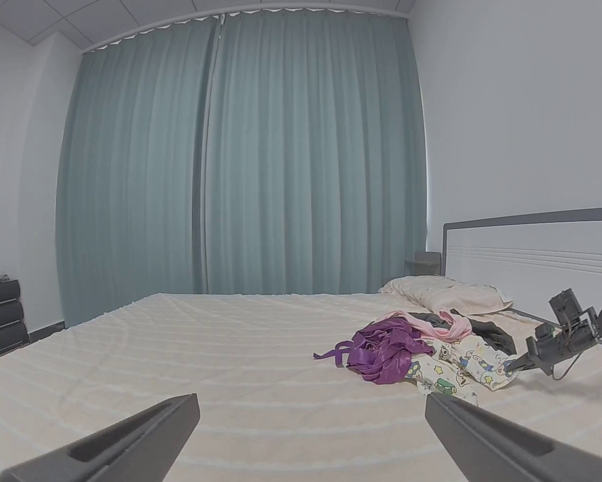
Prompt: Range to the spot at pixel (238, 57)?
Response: Approx. 6.1 feet.

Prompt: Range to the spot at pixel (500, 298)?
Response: Approx. 3.1 feet.

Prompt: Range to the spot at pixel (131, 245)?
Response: Approx. 5.9 feet.

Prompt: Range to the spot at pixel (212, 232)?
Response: Approx. 5.9 feet.

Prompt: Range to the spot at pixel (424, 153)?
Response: Approx. 6.1 feet.

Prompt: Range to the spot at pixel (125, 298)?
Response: Approx. 5.9 feet.

